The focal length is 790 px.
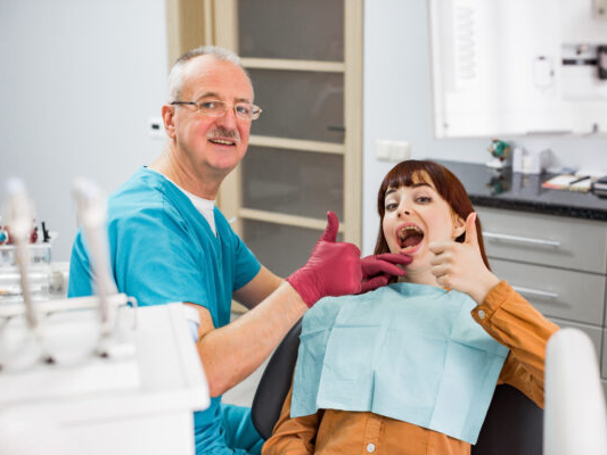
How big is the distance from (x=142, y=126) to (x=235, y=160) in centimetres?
254

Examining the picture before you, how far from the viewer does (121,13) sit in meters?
4.13

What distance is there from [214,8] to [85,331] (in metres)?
3.39

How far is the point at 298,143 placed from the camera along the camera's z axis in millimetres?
3889

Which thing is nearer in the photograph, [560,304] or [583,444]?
[583,444]

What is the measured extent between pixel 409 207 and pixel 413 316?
9.4 inches

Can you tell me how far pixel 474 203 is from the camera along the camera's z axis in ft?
9.69

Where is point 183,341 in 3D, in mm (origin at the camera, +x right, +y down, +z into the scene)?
(-130, 124, 855)

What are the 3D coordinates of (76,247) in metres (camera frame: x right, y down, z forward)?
(-0.48, 0.04, 1.65)

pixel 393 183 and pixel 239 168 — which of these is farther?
pixel 239 168

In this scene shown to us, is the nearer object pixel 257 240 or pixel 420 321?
pixel 420 321

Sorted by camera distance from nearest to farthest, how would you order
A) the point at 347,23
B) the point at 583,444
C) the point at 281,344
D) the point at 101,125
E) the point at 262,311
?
the point at 583,444 → the point at 262,311 → the point at 281,344 → the point at 347,23 → the point at 101,125

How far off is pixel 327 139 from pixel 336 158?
104mm

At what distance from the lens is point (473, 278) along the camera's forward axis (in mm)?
1438

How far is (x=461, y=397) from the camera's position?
153cm

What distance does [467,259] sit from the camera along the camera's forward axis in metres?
1.45

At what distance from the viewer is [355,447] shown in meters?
1.55

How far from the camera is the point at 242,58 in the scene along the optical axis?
396 cm

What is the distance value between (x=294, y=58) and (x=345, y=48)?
0.31m

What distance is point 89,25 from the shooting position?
4.26 metres

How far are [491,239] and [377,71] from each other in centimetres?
103

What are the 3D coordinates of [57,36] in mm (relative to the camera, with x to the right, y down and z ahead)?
(-1366, -1059, 4364)

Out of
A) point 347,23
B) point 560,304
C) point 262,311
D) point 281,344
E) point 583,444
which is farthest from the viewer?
point 347,23
